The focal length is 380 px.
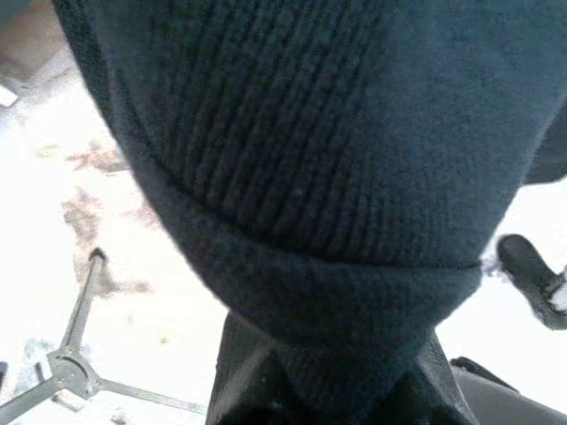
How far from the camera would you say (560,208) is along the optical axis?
0.670 meters

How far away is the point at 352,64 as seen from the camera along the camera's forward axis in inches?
2.03

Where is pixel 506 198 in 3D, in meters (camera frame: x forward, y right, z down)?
(0.066, 0.040, -0.002)

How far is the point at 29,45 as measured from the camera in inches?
32.11

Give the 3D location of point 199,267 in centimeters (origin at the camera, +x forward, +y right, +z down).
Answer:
(6.2, -1.4, 0.9)

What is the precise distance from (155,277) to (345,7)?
0.721 m

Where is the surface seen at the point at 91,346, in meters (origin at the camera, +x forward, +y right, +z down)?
(0.702, -0.361, 0.253)

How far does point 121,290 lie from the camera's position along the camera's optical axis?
710mm

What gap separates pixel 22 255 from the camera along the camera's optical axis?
2.436 ft

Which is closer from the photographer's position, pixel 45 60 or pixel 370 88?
pixel 370 88

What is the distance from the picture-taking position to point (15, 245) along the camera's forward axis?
0.745 metres

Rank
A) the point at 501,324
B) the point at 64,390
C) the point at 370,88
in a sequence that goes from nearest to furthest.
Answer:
the point at 370,88, the point at 64,390, the point at 501,324

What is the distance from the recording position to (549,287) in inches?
25.00

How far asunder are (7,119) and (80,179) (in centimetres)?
22.1

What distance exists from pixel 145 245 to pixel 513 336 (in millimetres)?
679

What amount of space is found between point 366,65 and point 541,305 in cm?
75.4

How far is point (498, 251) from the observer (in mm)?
670

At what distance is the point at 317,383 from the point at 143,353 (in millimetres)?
724

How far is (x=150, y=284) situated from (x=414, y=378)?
0.711 metres

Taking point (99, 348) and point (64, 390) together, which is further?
point (99, 348)

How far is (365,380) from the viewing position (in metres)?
0.058

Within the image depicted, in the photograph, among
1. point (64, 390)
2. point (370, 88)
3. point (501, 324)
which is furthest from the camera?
point (501, 324)
